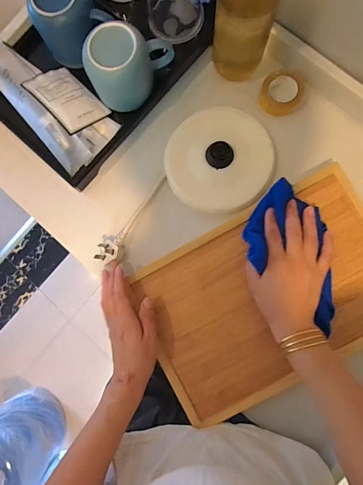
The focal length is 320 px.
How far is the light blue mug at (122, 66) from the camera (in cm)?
41.0
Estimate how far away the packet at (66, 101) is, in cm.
44.5
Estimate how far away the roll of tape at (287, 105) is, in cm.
43.9
